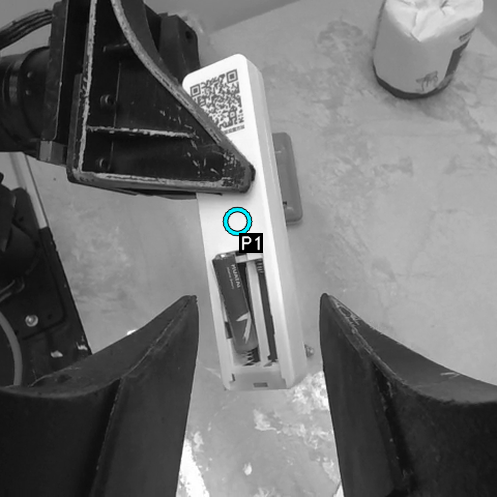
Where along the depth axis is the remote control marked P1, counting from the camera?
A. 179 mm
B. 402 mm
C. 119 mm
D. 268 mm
A.
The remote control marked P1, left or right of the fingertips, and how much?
Left by 9 mm
